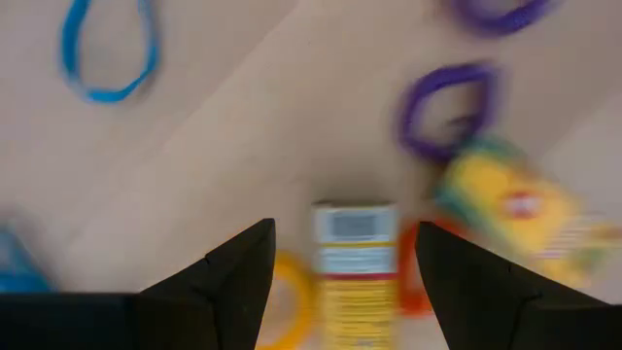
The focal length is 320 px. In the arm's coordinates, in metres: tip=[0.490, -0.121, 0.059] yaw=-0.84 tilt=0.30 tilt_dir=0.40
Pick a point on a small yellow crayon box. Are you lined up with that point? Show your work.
Small yellow crayon box: pixel (355, 267)
Going straight down, the gripper lands at: (329, 215)
Gap right in the image ≈ 0.013 m
Gap up in the image ≈ -0.025 m
Image right, in the arm's axes = (cos(yaw), sin(yaw)) = (cos(-0.84), sin(-0.84)) = (0.667, -0.745)
Image up, in the arm's axes = (-sin(yaw), cos(yaw)) = (0.745, 0.667)
Move = gap right · image right + gap up · image up = 0.013 · (0.667, -0.745) + (-0.025) · (0.745, 0.667) = (-0.010, -0.026) m
Target = tip + move = (0.490, -0.121) + (-0.010, -0.026) = (0.480, -0.147) m
Distance to move = √((-0.010)² + (-0.026)²) = 0.028 m
Lined up (within 0.02 m)? 0.028 ≥ 0.02, so no
